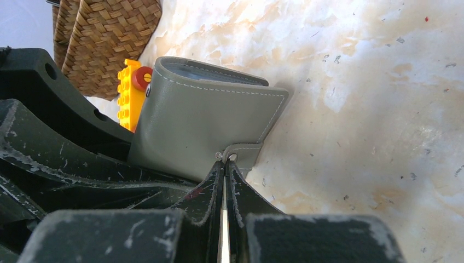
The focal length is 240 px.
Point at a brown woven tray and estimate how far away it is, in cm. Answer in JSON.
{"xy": [103, 27], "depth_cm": 26.3}
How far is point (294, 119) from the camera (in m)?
0.145
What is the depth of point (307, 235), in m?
0.032
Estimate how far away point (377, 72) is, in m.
0.113
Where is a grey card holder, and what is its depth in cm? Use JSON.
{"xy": [212, 109], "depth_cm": 12.4}
